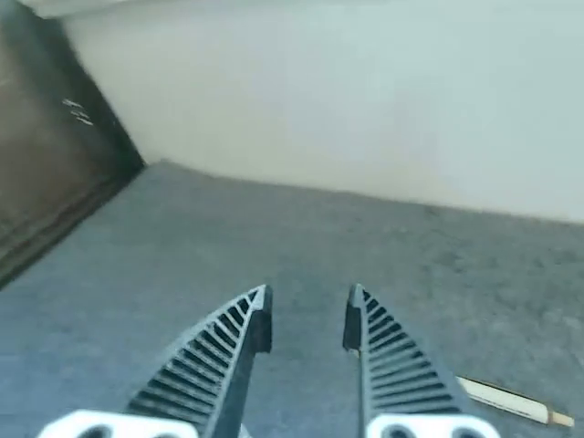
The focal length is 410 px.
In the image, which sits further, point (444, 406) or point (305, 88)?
point (305, 88)

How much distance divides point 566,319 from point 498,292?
0.159 ft

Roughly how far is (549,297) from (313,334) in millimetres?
184

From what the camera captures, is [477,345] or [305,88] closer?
[477,345]

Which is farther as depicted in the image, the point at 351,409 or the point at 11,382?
the point at 11,382

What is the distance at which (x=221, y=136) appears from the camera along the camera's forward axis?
0.553 metres

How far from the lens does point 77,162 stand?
60.6 centimetres

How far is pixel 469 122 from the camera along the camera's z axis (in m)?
0.359

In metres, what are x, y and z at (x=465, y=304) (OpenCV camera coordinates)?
(0.128, 0.067, 0.326)

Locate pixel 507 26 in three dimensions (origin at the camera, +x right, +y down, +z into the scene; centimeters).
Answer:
(14.5, -13.7, 29.2)

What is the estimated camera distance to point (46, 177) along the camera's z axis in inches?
22.73

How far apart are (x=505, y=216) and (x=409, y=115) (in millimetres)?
131

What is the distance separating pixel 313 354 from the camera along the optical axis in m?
0.329

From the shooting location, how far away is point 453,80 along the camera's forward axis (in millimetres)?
340

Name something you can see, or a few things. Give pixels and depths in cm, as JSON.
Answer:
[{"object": "pencil", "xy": [511, 401], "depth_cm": 25.8}, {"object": "pale wall", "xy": [364, 91], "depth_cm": 39.1}]

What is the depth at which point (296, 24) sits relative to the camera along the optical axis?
1.244ft

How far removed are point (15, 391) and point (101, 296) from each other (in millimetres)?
117

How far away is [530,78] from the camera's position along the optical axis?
1.013 feet
